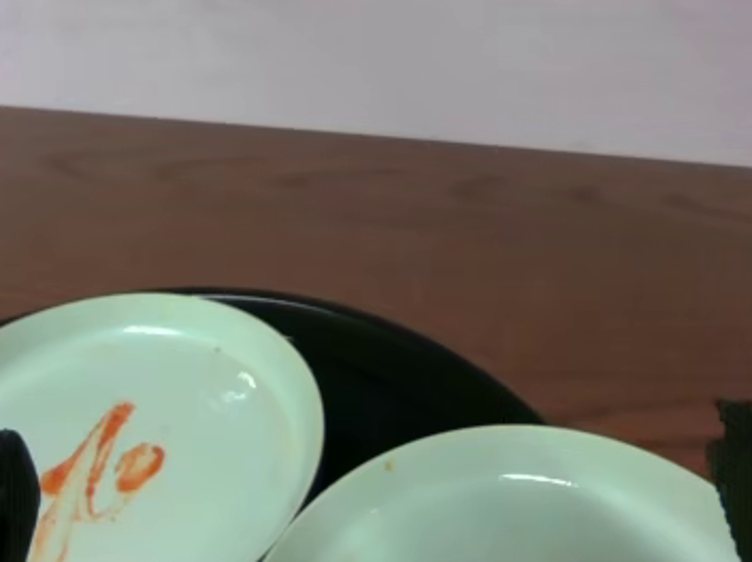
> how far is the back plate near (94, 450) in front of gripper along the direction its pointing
Roughly 16.0 cm ahead of the tips.
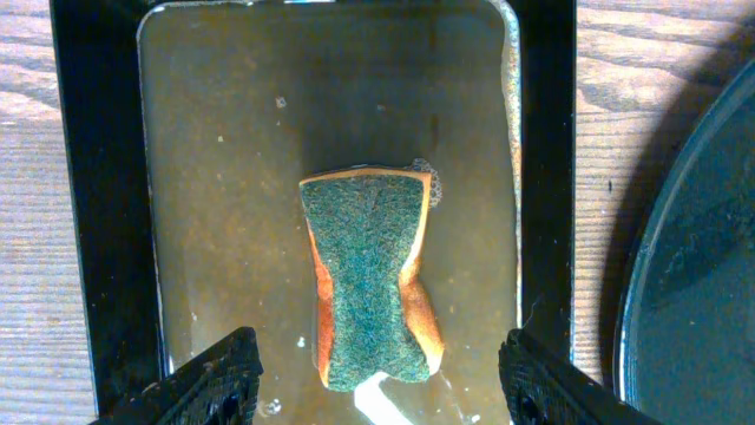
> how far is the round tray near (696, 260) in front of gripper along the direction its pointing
Roughly 8.4 cm ahead of the tips.
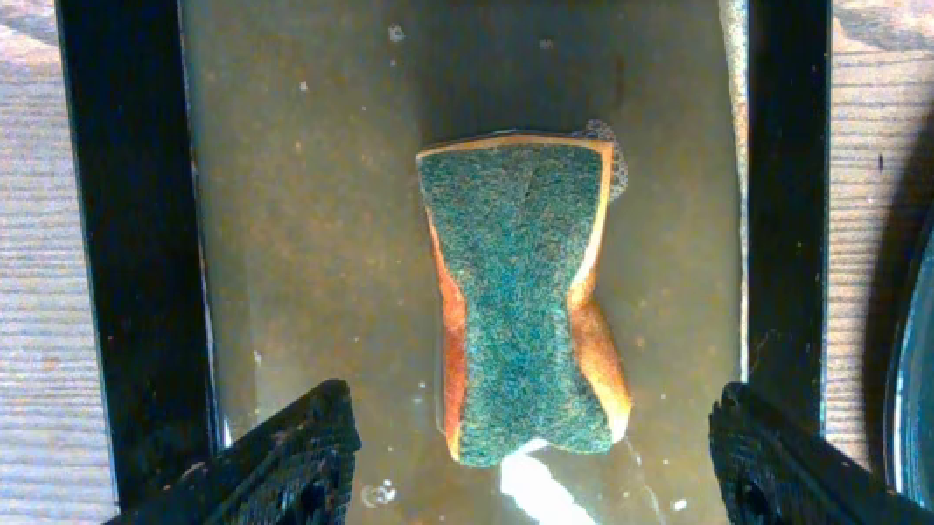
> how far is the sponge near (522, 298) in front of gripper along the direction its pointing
Roughly 5.4 cm ahead of the tips.
